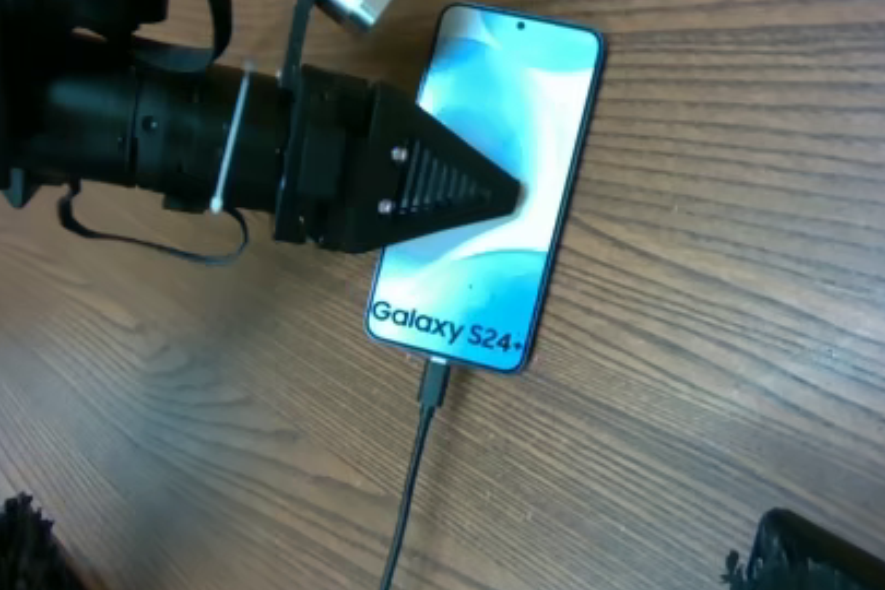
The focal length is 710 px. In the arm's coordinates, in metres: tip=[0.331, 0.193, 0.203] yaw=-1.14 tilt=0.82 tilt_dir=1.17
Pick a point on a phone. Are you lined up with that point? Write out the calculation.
Phone: pixel (510, 81)
Spot straight below the gripper: (742, 444)
Offset right in the picture ≈ -0.089 m
Offset up in the picture ≈ 0.162 m
Picture right, in the arm's axes = (cos(yaw), sin(yaw)) = (cos(-1.14), sin(-1.14)) = (0.418, -0.909)
Picture up, in the arm's axes = (-sin(yaw), cos(yaw)) = (0.909, 0.418)
Move = offset right · picture right + offset up · picture up = -0.089 · (0.418, -0.909) + 0.162 · (0.909, 0.418) = (0.110, 0.149) m
Target = tip + move = (0.331, 0.193) + (0.110, 0.149) = (0.441, 0.342) m
Distance to move = √(0.110² + 0.149²) = 0.185 m
Lined up (within 0.02 m)? 0.185 ≥ 0.02, so no
